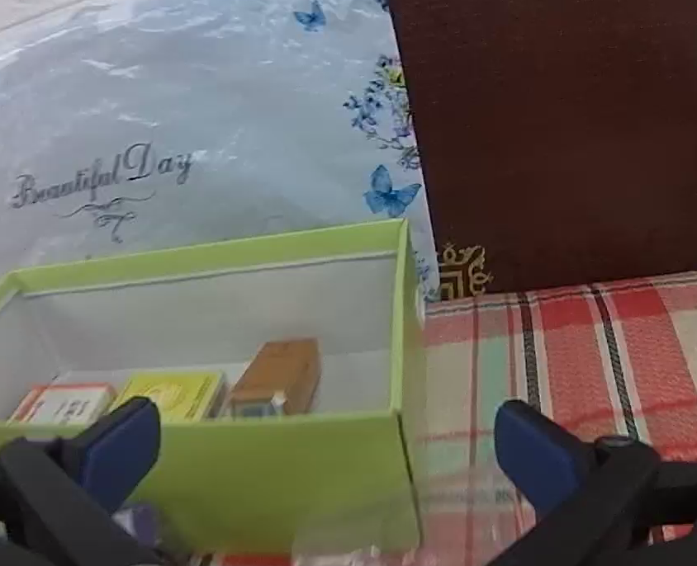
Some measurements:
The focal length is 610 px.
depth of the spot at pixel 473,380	13.5 in
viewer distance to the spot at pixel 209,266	14.3 in
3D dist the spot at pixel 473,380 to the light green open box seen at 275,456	6.2 in
